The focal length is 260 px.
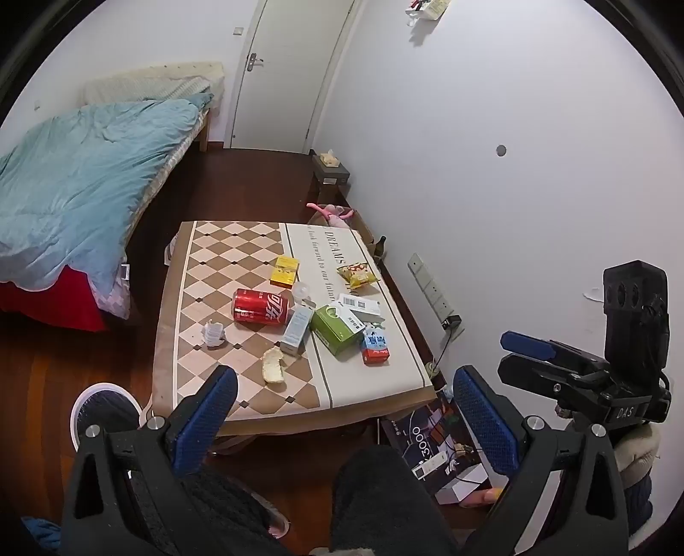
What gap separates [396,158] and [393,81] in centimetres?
57.9

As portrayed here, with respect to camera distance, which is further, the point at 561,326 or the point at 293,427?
the point at 561,326

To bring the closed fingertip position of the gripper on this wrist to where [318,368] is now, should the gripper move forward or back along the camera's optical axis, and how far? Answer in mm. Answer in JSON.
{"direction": "forward", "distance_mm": 367}

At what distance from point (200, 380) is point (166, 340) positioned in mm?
112

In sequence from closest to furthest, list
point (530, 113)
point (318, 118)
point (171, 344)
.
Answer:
point (171, 344) < point (530, 113) < point (318, 118)

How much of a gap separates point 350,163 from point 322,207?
22.70 inches

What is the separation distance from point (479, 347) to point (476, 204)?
0.546 metres

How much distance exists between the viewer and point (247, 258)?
0.639 meters

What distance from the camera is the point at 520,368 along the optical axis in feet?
0.396

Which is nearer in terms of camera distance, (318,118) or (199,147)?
(199,147)

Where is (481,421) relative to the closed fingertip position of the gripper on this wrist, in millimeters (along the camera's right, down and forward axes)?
(53, 16, -48)

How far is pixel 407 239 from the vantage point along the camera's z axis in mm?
1250

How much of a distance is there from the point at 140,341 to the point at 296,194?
1.504 metres

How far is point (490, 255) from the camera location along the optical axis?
0.839 metres

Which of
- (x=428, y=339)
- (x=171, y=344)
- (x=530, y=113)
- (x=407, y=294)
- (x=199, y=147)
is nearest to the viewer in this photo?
(x=171, y=344)

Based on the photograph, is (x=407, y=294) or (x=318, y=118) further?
(x=318, y=118)

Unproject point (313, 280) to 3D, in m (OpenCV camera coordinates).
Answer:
(-0.077, -0.026, 0.661)

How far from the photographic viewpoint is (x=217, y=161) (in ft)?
6.379

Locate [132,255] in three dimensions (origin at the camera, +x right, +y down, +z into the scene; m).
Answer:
(-1.078, -0.182, 1.007)

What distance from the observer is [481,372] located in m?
0.866

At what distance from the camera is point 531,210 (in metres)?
0.672

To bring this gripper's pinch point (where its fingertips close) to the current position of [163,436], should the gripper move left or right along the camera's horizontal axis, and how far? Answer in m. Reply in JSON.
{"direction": "left", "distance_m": 0.057}

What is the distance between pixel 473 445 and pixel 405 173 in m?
1.302

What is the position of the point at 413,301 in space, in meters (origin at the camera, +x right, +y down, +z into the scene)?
(0.329, 0.050, 1.217)

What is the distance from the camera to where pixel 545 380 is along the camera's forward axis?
109 mm

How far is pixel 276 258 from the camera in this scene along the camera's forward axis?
26.52 inches

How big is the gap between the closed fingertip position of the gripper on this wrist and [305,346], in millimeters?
408
